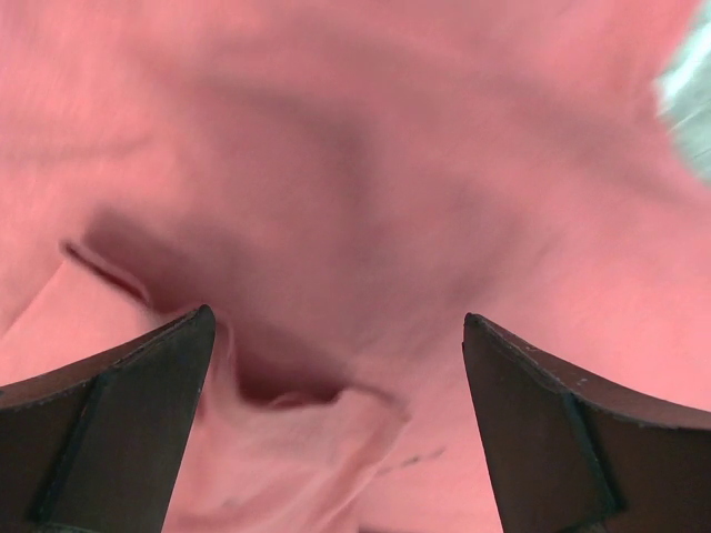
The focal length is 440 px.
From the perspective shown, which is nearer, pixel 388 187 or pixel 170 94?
pixel 170 94

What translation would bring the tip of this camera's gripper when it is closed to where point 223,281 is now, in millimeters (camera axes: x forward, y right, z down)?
(11, -42, -13)

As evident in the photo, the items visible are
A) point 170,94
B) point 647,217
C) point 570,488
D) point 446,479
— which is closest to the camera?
point 570,488

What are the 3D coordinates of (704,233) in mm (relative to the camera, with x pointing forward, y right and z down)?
(199, 162, -16)

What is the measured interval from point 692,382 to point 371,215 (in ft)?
0.73

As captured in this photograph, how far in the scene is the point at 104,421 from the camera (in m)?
0.09

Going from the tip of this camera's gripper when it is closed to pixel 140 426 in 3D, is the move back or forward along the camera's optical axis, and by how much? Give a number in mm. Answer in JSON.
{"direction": "back", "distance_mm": 49}

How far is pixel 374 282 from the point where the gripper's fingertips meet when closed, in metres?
0.03

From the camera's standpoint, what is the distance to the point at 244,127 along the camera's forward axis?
5.44 inches

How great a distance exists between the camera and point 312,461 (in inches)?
8.27

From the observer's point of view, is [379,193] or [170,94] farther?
[379,193]

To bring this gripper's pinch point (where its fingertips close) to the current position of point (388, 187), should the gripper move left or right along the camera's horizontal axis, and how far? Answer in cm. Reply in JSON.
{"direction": "right", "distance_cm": 1.8}

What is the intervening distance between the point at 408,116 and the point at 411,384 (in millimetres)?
119

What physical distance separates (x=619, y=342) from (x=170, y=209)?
0.22 meters

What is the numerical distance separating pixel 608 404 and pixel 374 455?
165mm

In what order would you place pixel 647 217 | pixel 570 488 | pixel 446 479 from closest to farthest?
1. pixel 570 488
2. pixel 647 217
3. pixel 446 479

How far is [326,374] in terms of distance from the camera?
189 mm

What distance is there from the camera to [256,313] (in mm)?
169

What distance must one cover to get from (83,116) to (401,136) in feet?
0.33

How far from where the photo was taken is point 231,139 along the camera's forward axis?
0.14m

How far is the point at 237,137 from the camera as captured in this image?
0.457ft

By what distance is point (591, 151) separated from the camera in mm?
168

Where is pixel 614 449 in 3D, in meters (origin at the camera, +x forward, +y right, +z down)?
(0.062, 0.037, 0.026)

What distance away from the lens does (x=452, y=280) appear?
7.12 inches

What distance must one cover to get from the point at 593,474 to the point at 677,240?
0.580ft

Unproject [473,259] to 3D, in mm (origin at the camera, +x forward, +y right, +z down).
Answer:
(178, 49, -4)
